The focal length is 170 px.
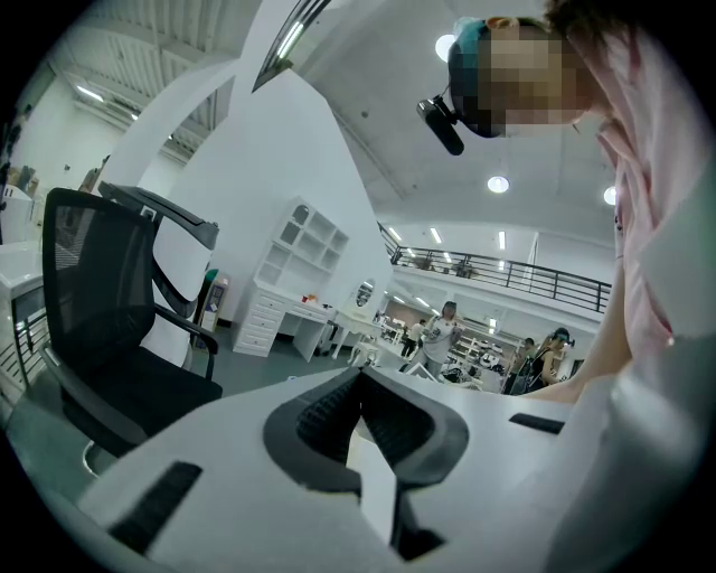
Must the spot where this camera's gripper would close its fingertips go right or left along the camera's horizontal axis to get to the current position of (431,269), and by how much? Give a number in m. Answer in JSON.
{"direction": "right", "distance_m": 2.588}

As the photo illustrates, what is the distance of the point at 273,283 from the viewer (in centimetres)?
194.6

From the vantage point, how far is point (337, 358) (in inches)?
105.91

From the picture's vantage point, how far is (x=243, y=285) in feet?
6.034

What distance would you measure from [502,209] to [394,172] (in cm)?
395.6

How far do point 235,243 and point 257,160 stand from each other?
3.374 feet

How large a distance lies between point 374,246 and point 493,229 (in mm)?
5065

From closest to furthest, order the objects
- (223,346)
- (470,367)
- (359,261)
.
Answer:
(223,346) < (359,261) < (470,367)

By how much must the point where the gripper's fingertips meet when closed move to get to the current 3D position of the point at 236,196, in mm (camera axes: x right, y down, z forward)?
(-1367, -1059, 1423)

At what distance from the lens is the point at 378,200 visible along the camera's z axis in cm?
705.5

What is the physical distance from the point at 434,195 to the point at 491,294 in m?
4.114

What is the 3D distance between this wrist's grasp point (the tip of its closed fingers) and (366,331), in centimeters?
295.5

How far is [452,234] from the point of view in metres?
6.290

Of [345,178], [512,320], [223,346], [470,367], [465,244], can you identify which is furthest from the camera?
[465,244]

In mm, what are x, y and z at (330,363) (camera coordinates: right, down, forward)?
(-401, 1179, 2401)

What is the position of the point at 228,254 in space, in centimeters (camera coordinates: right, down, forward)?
(-147.2, -35.4, 164.8)

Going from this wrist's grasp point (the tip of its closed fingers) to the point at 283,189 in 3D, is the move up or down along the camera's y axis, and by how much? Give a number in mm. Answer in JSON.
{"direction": "up", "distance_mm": 1262}

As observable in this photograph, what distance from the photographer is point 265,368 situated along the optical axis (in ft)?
4.903

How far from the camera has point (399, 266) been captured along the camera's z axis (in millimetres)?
5608

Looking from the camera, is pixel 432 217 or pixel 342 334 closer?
pixel 342 334

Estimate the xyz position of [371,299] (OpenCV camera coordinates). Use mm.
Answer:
(312, 296, 3527)

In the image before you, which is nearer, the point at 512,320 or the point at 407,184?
the point at 512,320

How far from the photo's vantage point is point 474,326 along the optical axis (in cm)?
526.1

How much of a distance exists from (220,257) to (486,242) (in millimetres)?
7984

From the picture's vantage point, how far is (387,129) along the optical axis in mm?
3899

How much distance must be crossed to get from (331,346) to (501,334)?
19.092 feet

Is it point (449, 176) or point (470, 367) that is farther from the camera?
point (449, 176)
